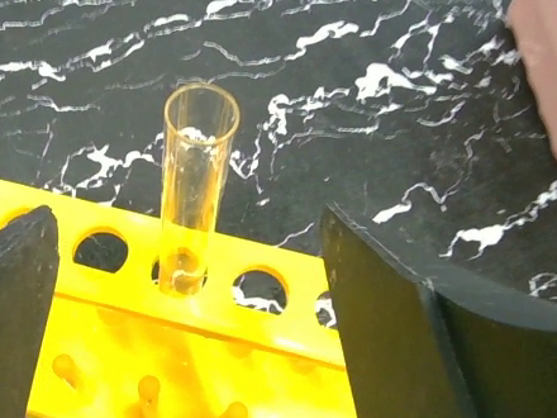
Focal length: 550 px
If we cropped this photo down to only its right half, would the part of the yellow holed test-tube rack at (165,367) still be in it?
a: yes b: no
b: no

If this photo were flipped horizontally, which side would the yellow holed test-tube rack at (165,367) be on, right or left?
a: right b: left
a: right

